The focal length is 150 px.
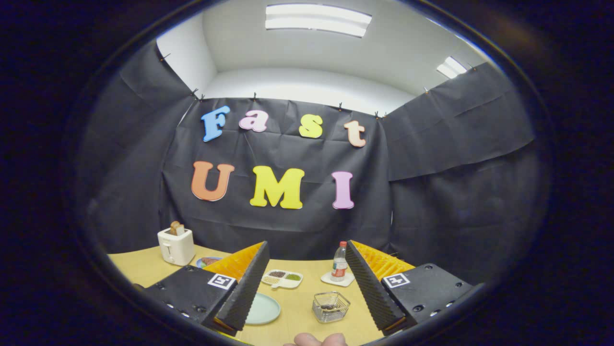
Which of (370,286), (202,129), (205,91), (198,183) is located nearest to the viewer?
(370,286)

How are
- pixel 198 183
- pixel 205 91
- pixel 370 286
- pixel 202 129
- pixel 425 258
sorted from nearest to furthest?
pixel 370 286
pixel 425 258
pixel 198 183
pixel 202 129
pixel 205 91

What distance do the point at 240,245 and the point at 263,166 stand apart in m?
0.65

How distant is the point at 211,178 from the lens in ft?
3.08

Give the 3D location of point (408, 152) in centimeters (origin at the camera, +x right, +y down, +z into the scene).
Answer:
(76.8, -21.8, 103.7)

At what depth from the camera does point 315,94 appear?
1.61 m

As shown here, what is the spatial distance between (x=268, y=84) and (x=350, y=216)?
1908 millimetres

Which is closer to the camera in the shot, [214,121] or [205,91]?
[214,121]

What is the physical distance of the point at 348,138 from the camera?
125.9cm

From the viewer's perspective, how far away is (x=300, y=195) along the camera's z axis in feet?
3.43

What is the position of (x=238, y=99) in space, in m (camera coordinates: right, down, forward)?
(-0.698, -0.840, 1.189)

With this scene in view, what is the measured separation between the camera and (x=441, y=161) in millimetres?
738

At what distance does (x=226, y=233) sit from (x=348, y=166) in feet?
3.44

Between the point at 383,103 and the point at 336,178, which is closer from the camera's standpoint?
the point at 336,178

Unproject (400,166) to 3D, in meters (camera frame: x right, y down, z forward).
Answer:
(0.719, -0.089, 1.103)

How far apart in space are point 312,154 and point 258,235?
2.502 ft

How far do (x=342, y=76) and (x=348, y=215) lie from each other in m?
2.28

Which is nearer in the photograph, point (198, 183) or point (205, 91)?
point (198, 183)

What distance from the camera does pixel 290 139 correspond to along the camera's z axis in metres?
1.16

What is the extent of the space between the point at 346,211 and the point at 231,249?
2.824 feet

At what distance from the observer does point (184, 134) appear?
0.95 m

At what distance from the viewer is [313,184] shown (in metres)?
1.09

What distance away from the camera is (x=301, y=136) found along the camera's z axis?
1185 mm
